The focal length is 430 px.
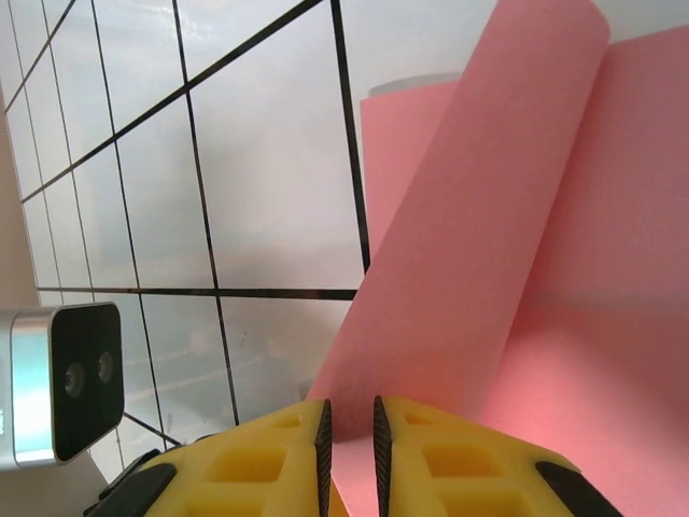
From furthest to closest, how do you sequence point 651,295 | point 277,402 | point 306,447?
point 277,402, point 651,295, point 306,447

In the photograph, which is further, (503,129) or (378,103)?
(378,103)

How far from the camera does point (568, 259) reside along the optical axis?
99mm

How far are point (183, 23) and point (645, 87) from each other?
192mm

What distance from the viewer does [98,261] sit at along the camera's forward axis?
32.8 cm

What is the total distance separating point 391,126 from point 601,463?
4.09 inches

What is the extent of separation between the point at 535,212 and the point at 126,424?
355 millimetres

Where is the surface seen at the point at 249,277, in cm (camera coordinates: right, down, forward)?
(-4.2, 0.6, 19.0)

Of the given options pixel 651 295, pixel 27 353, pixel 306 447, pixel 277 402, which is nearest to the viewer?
pixel 306 447

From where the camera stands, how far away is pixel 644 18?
0.083 m

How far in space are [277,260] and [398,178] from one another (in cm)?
6.8

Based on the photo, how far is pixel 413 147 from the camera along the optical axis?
12.3 cm

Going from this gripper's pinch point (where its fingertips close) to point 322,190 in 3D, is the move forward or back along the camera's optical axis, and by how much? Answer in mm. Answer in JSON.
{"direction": "forward", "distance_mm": 58}

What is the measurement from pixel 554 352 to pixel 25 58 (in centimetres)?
49.2

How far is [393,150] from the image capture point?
128 mm

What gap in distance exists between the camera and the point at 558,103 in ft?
0.303

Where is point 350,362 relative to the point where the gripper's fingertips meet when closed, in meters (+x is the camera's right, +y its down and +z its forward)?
(-0.001, -0.010, 0.010)

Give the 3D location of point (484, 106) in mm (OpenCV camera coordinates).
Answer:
(32, -36, 96)

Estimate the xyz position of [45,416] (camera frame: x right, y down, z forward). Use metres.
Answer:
(-0.081, 0.042, 0.115)

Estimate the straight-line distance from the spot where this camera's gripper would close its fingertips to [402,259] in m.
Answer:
0.038

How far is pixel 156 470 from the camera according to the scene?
0.063 m

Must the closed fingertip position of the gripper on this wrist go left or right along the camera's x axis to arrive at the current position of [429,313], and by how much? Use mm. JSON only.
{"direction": "right", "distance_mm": 17}

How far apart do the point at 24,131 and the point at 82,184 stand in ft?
0.579

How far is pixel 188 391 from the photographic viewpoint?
0.818 ft

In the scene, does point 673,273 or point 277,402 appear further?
point 277,402

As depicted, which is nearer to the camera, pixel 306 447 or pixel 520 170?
pixel 306 447

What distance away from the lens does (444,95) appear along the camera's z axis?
114mm
